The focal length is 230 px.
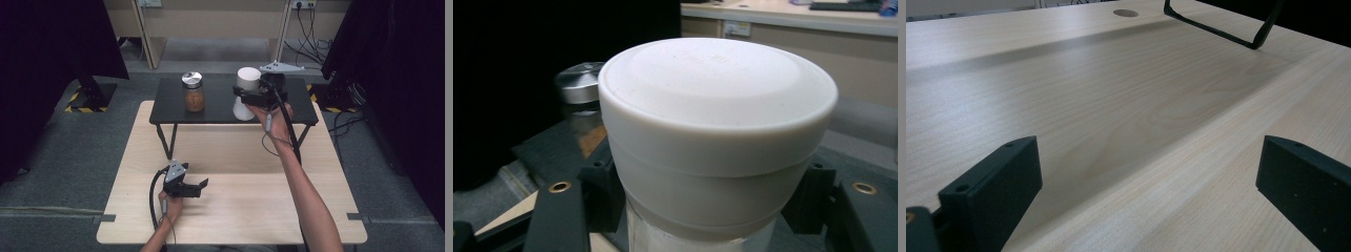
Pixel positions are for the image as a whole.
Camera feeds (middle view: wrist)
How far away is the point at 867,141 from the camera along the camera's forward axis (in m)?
1.435

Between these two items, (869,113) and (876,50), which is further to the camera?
(869,113)

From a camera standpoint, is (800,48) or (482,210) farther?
(800,48)

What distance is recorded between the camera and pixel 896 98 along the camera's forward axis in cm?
118.7

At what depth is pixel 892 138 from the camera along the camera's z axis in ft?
4.763

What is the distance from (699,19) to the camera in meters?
1.764

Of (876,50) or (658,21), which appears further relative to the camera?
(876,50)

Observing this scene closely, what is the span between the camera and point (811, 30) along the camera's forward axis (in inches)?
51.96

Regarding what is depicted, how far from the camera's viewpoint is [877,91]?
1.227 meters

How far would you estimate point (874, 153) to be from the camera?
4.441 ft

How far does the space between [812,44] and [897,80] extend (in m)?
0.445

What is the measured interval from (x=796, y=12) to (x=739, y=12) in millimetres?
355

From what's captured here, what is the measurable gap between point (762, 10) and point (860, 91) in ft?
2.509

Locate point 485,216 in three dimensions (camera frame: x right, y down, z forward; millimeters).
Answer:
(-343, 161, 409)

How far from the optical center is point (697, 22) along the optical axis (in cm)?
178.1

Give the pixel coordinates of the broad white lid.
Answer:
(717, 78)

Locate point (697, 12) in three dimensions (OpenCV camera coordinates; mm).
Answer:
(179, -865, 1727)

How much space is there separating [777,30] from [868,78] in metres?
0.571
